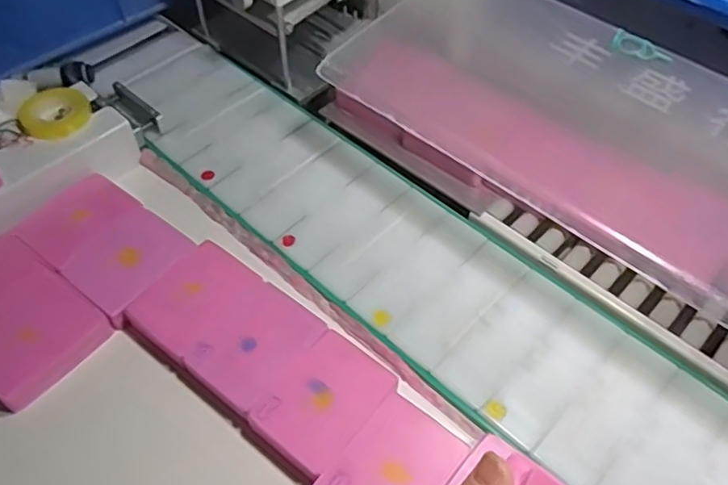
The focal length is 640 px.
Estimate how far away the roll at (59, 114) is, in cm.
49.7
